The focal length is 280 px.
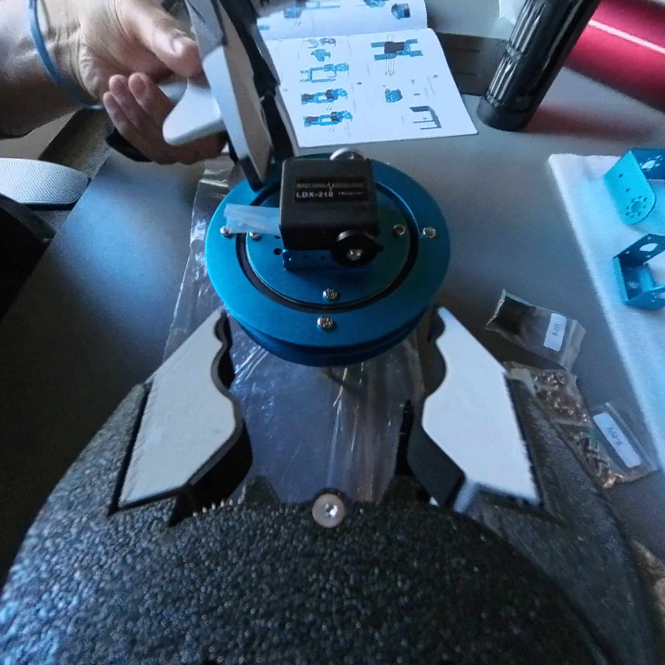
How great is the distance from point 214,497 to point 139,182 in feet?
1.001

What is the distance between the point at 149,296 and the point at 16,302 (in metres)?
0.099

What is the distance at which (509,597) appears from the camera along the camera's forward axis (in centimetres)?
4.2

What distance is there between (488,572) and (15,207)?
0.523 metres

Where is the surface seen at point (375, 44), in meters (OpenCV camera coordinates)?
(0.052, -0.353, 0.342)

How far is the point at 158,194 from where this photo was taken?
0.835 feet

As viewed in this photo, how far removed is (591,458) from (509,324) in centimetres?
9.1

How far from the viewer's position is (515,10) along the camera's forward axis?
35.7 cm

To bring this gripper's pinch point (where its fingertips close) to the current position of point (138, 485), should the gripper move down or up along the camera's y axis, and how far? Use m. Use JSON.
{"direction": "down", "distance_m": 0.048}

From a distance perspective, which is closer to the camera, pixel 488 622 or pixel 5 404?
pixel 488 622

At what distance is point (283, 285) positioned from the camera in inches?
4.80

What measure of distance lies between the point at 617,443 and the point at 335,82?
1.377ft

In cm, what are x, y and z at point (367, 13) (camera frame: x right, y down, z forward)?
(4.5, -41.6, 36.4)

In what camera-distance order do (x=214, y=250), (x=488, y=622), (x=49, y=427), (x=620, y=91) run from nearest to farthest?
(x=488, y=622), (x=214, y=250), (x=49, y=427), (x=620, y=91)

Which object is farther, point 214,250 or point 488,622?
point 214,250

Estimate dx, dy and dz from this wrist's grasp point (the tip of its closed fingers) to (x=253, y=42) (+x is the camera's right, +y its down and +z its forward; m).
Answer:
(-0.049, -0.165, 0.022)

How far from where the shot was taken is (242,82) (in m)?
0.138

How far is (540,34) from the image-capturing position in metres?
0.228

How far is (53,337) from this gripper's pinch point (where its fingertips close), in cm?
20.3

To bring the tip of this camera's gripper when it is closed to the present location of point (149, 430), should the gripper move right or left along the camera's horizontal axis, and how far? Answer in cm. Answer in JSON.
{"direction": "left", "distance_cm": 4.6}

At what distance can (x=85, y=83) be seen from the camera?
211 millimetres

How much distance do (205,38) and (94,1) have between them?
0.369ft

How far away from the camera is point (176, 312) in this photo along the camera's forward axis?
20.5 centimetres

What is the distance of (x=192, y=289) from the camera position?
0.213 m

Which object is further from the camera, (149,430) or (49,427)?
(49,427)

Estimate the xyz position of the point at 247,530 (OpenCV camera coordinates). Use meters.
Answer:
(-0.015, 0.035, 0.049)

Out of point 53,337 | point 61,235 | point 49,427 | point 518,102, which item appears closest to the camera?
point 49,427
